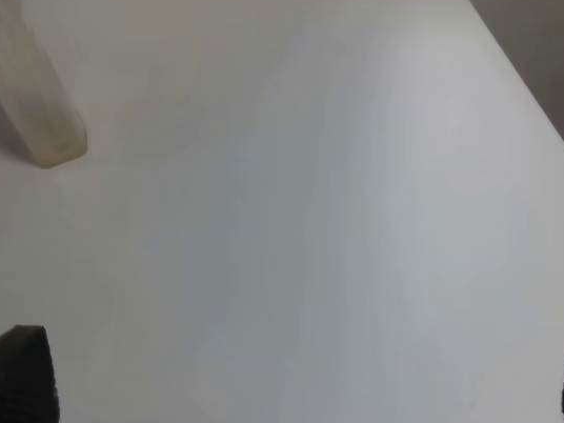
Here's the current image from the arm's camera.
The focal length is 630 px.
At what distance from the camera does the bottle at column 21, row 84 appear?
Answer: 437 millimeters
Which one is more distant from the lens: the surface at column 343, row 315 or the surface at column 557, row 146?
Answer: the surface at column 557, row 146
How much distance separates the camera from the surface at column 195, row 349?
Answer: 374 millimeters
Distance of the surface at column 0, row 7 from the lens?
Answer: 398 millimeters
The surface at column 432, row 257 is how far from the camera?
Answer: 400 millimeters
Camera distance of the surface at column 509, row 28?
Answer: 860 millimeters
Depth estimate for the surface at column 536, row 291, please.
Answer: 377 millimeters
